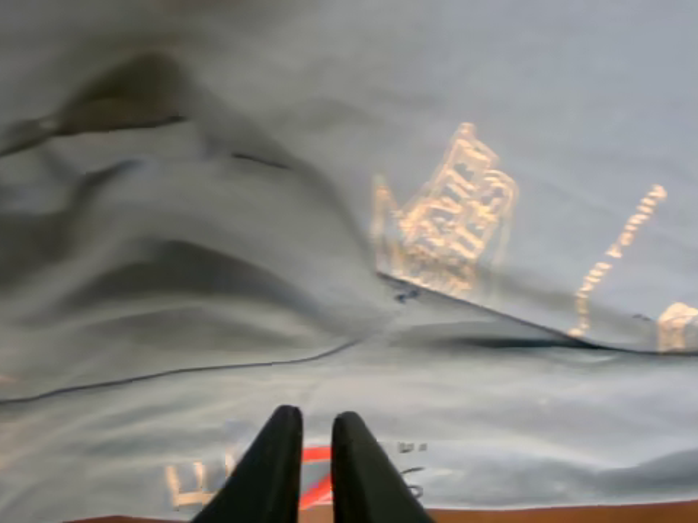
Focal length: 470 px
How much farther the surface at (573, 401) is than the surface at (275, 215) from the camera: 79 millimeters.
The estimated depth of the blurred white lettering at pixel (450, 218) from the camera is 178 millimeters.
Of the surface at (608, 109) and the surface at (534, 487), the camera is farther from the surface at (534, 487).
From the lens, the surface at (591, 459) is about 278 millimeters away.
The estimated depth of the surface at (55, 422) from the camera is 186 millimeters.
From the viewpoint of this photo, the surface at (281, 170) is 157 millimeters away.
